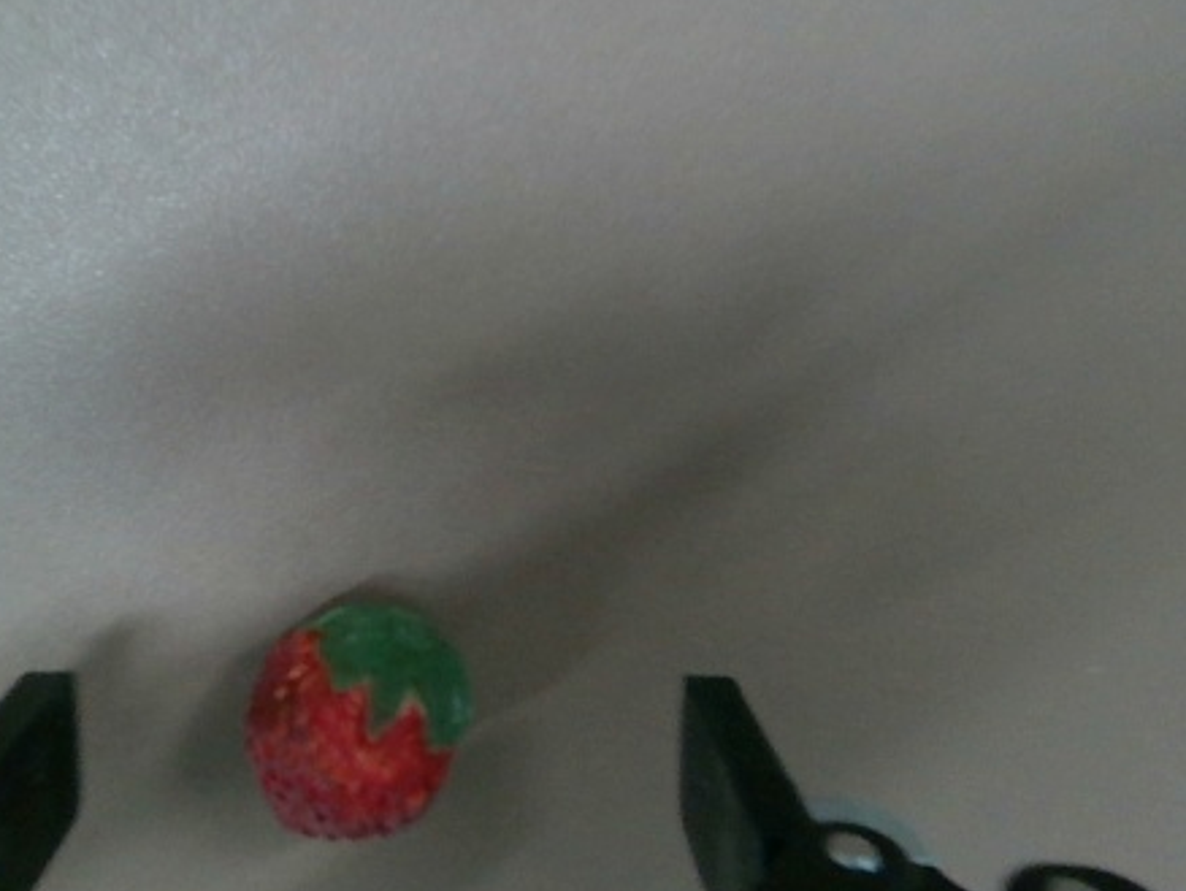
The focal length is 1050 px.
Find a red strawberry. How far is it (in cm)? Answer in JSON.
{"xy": [358, 719], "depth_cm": 15.2}
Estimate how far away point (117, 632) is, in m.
0.17
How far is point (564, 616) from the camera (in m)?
0.17
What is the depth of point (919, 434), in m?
0.18
